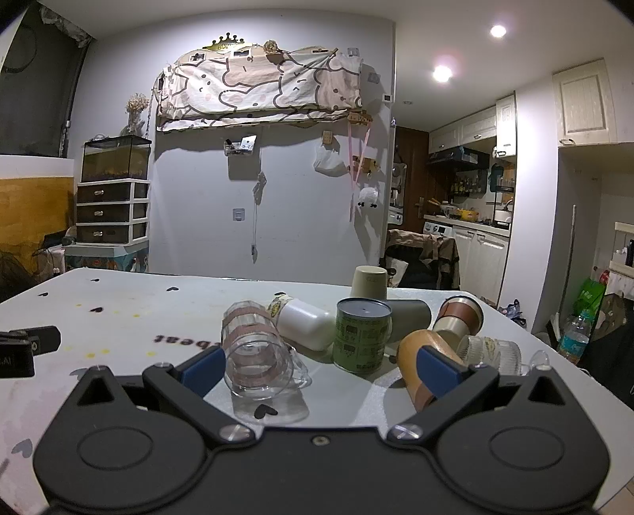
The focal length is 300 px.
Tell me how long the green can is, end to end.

around 105mm

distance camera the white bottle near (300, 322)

around 411mm

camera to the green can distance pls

around 356mm

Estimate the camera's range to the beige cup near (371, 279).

around 487mm

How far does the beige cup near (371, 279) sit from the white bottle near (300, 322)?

around 147mm

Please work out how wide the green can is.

around 69mm

